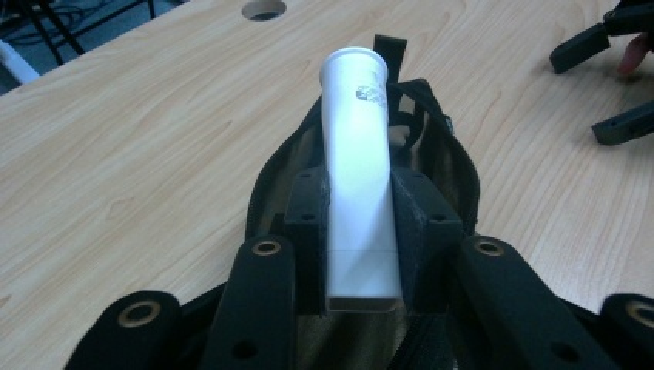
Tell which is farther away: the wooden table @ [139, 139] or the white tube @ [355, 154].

wooden table

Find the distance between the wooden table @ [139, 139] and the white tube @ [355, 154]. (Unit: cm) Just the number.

22

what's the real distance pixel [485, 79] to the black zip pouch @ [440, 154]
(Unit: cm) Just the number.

17

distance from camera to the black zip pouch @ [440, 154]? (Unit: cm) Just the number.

16

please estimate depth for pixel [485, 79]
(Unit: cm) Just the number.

29

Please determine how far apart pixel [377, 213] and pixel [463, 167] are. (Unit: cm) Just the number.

7

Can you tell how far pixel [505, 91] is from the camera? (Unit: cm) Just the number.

28

